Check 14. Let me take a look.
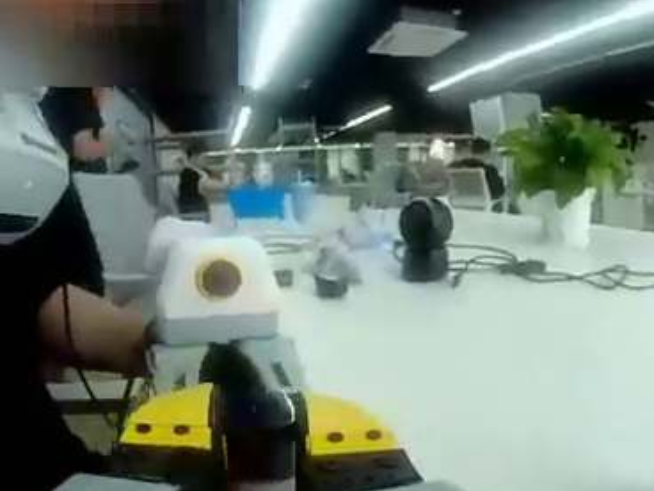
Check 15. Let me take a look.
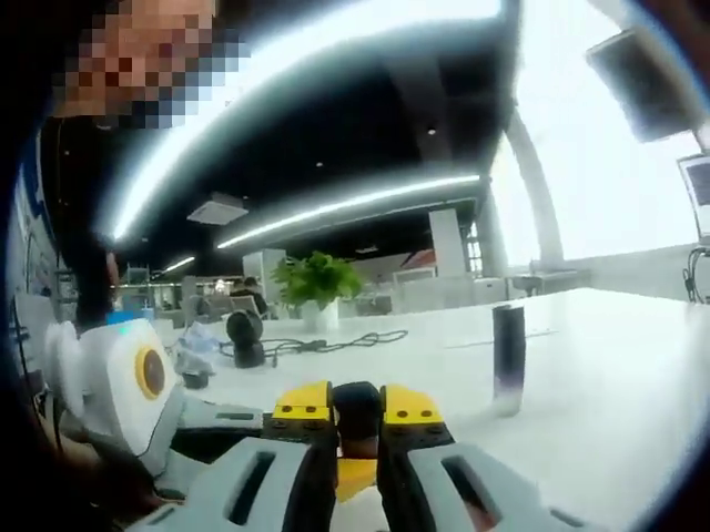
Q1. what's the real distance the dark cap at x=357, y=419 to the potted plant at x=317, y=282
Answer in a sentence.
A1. That's roughly 0.772 metres.

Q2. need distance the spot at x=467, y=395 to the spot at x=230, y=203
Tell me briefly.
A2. 3.792 metres

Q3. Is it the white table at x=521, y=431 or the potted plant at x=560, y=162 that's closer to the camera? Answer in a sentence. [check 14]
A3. The white table is closer.

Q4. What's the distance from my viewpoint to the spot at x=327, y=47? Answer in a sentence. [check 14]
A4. It's roughly 4.004 metres from the lens.

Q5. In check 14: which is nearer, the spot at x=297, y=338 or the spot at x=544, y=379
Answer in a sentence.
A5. I'd say the spot at x=544, y=379.

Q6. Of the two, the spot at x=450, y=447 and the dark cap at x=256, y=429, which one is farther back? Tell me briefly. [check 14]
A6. The spot at x=450, y=447, I'd say.

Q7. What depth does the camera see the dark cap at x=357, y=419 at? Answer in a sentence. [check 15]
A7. I'd estimate 0.091 metres.

